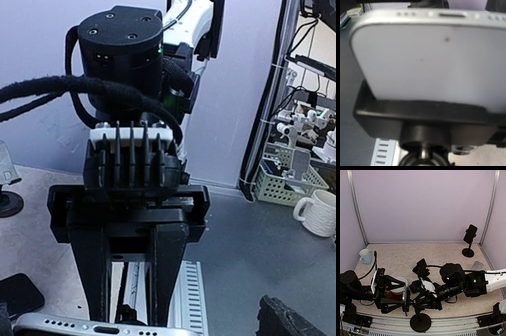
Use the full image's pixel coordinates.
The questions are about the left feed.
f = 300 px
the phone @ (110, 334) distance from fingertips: 1 cm
